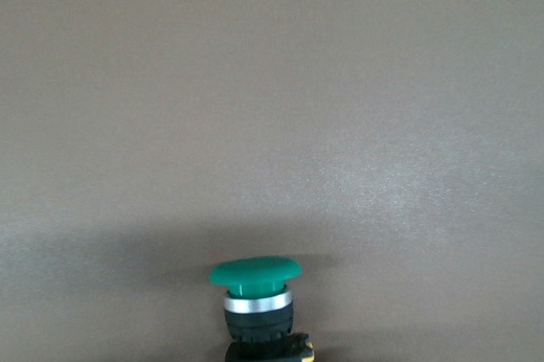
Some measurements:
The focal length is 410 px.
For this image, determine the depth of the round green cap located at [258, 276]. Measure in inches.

6.6 in

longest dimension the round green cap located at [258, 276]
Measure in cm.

3.7 cm

